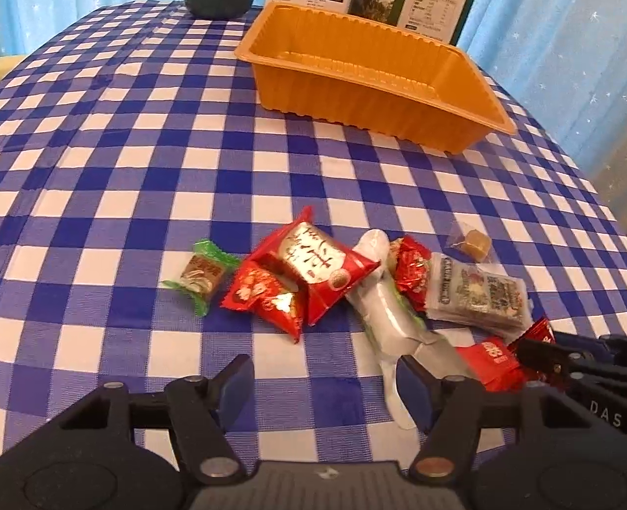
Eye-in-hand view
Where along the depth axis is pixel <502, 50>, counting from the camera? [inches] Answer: Depth: 29.1 inches.
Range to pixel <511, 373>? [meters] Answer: Estimated at 0.181 meters.
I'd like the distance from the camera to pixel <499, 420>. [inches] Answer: Its depth is about 3.1 inches.
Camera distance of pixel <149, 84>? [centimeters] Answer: Approximately 34.0 centimeters.
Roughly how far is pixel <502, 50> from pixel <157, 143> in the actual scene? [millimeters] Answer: They're about 873 millimeters apart.
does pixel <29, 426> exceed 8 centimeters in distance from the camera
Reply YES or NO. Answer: YES
